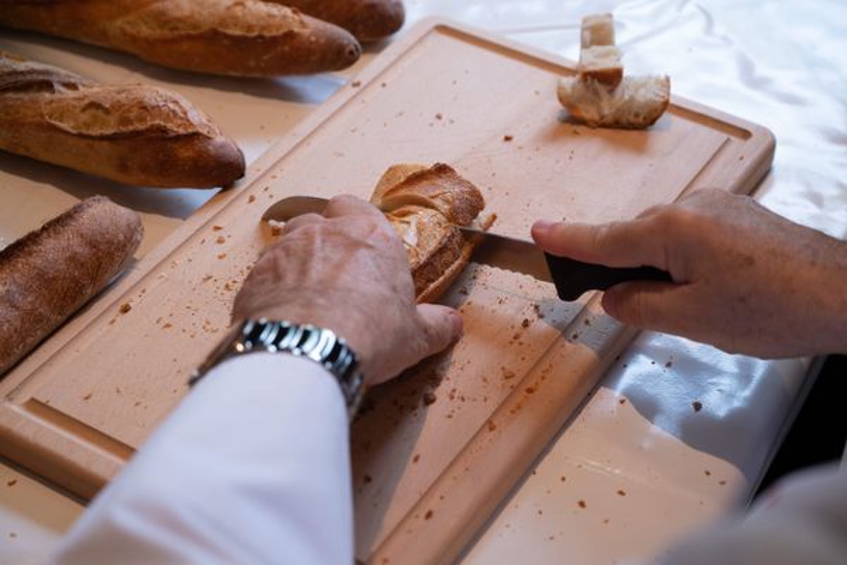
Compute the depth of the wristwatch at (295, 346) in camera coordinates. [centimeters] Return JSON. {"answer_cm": 77.4}
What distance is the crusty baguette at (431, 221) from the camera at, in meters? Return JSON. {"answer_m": 0.954}
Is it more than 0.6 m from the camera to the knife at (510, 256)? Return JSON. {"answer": true}
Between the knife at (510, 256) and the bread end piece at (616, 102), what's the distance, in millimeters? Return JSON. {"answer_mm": 200}
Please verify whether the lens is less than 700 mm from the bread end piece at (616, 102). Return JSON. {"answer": false}
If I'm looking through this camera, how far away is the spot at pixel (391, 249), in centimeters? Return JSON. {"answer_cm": 87.7}
